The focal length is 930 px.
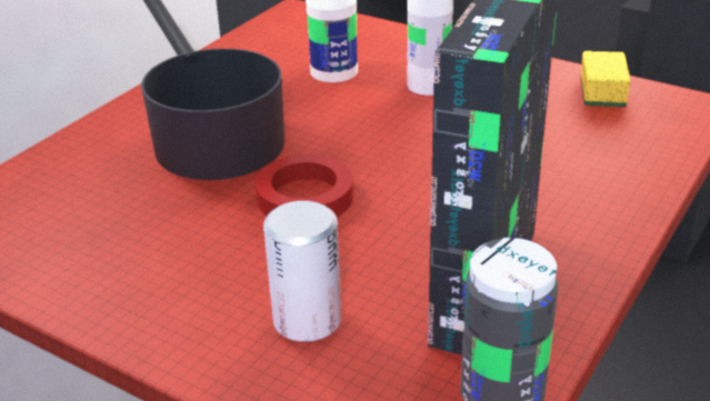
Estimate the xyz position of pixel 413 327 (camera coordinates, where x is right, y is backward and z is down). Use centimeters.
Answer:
(5.7, -89.6, 12.2)

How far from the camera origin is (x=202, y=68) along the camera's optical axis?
1.213 metres

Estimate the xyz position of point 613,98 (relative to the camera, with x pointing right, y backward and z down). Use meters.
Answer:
(0.344, -1.236, -0.136)

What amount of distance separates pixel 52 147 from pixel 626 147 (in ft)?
2.379

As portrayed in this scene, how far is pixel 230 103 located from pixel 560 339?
1.891 feet

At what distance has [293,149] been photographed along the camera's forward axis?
1.175m

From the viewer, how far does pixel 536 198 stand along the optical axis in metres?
0.975

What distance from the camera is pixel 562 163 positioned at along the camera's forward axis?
113.0 cm

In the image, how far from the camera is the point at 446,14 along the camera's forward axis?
1.226 m

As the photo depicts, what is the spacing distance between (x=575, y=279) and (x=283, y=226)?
12.44 inches

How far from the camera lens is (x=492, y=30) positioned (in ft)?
2.397

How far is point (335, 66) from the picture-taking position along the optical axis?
1.311 metres

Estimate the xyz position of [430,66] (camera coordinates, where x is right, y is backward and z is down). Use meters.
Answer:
(0.102, -1.260, -0.182)

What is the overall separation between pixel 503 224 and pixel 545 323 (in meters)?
0.115

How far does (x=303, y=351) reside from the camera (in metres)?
0.873

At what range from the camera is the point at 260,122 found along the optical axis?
1.105m

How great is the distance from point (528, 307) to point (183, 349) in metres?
0.340
